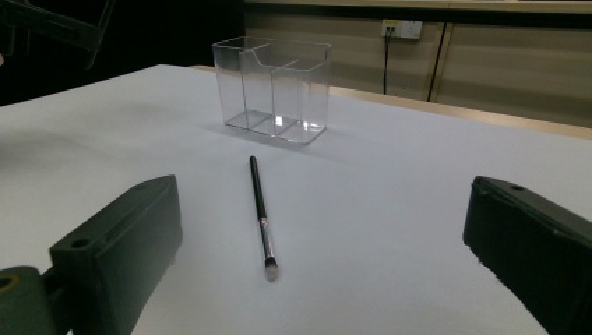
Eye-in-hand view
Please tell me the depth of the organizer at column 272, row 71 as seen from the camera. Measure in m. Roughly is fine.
0.32 m
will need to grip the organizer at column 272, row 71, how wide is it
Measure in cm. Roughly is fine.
13 cm
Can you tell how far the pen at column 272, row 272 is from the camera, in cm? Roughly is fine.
20 cm
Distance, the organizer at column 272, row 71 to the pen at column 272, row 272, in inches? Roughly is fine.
8 in
